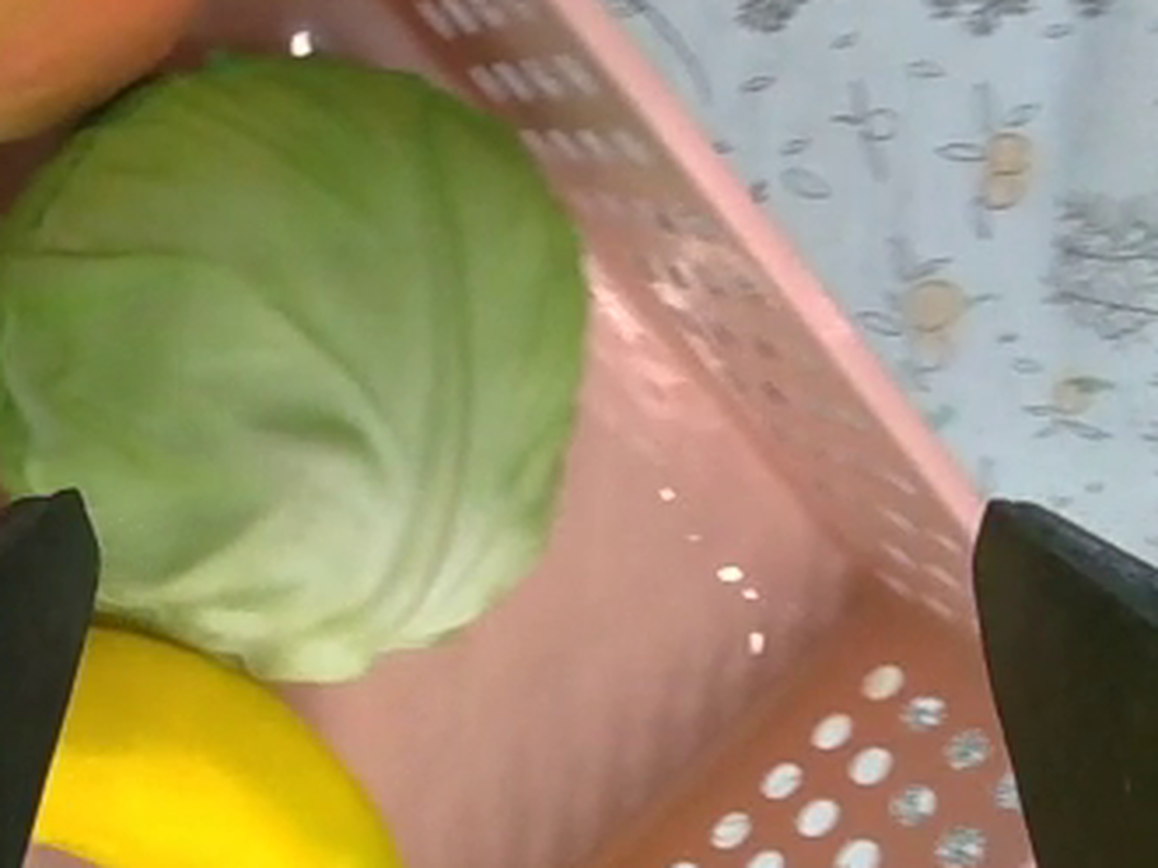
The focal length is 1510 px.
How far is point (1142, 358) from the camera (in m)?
0.35
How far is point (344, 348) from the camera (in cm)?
20.6
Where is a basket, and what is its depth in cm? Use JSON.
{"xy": [680, 764], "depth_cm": 32.7}
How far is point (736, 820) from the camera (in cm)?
31.2
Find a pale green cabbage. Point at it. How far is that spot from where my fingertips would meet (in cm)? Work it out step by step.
Where the fingertips would meet: pixel (527, 531), depth ≈ 14.9 cm
Pale green cabbage: pixel (278, 288), depth ≈ 20.4 cm
Ahead = object depth − fingertip depth = 20.4 − 14.9 = 5.5 cm
Right of the fingertips ≈ -3.5 cm
Down from the fingertips ≈ -2.6 cm
Distance = √(ahead² + right² + down²) = √(5.5² + (-3.5)² + (-2.6)²) = 7.0 cm
